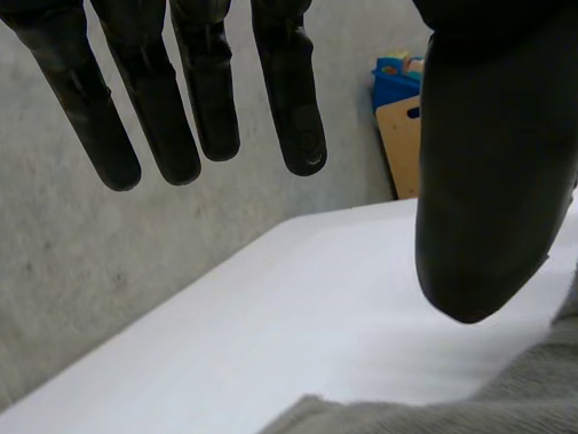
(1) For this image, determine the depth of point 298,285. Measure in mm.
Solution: 620 mm
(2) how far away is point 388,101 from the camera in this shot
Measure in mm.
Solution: 1379 mm
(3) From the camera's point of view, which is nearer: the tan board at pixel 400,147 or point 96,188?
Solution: point 96,188
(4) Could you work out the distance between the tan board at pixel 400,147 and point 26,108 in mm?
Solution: 1041 mm
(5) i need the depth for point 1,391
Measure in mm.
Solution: 552 mm
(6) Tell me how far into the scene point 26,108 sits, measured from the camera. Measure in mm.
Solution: 626 mm
